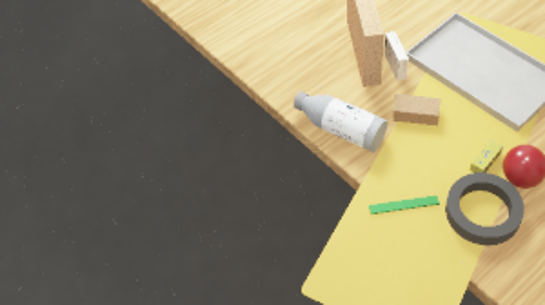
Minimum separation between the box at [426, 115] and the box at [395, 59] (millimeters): 52
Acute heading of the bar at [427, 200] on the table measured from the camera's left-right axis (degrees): 6
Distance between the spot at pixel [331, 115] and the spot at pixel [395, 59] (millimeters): 171
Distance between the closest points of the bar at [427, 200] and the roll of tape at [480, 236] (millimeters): 9
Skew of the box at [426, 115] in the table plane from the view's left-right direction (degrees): 11
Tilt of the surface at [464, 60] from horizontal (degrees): 0
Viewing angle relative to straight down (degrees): 37
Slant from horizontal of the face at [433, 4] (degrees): 0
